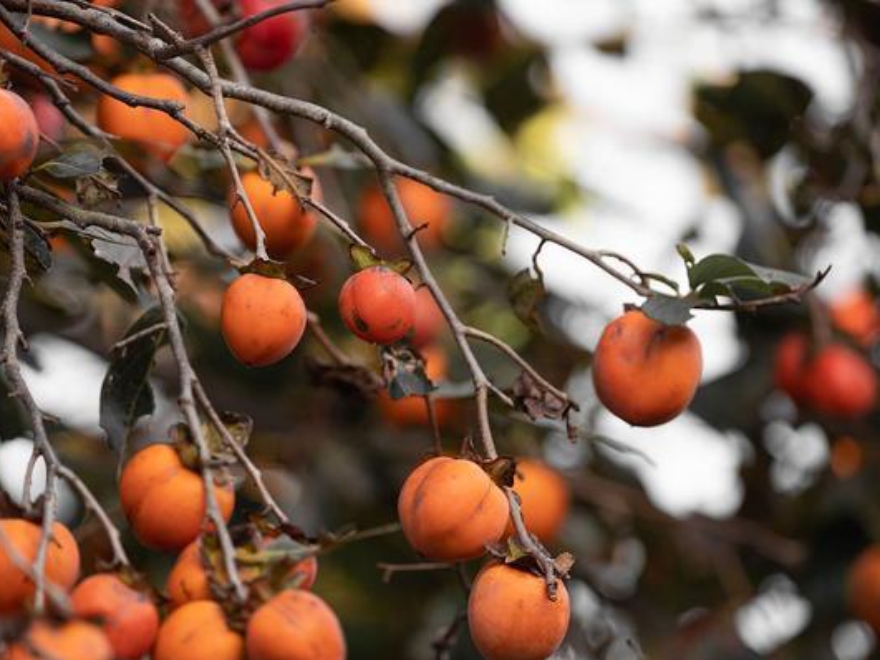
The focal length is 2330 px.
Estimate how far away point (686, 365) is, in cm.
123.1
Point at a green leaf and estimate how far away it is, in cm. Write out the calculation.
Position in the image: (130, 380)
Edge pixels: (110, 446), (153, 307)
Size in the image = sqrt((153 - 110)**2 + (446 - 307)**2) = 145 px
Physical size ~ 8.3 cm
Distance = focal length * physical size / size in the image = 2330 * 8.3 / 145 = 133.4 cm
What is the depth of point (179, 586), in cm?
114.0
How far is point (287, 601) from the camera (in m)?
1.100
